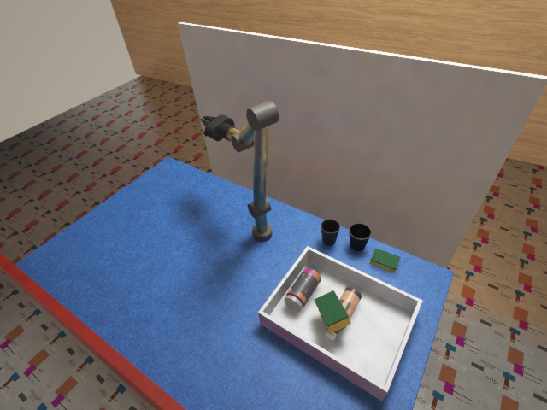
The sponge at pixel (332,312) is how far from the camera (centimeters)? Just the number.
94.4
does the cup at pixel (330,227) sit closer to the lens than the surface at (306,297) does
No.
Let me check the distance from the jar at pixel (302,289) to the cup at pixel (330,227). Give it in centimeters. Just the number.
30.6
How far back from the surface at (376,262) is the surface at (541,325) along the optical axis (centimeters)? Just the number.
77.1
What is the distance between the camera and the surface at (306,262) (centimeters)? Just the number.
118.4
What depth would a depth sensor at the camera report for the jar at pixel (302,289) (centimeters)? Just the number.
103.8
